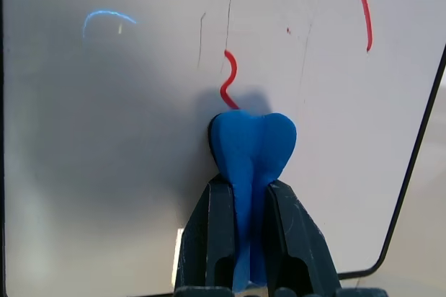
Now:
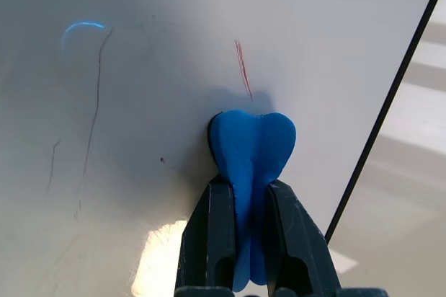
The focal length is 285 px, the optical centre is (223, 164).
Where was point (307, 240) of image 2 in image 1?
on the gripper
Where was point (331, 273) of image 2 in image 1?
on the gripper
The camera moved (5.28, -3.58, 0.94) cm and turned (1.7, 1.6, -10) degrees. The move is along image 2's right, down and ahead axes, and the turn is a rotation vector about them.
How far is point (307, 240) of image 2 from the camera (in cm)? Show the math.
In image 1: it moves with the camera, so can't triangulate
Estimated depth ≈ 8.5 cm
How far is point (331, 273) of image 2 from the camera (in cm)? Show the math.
In image 1: it moves with the camera, so can't triangulate
Estimated depth ≈ 7.7 cm
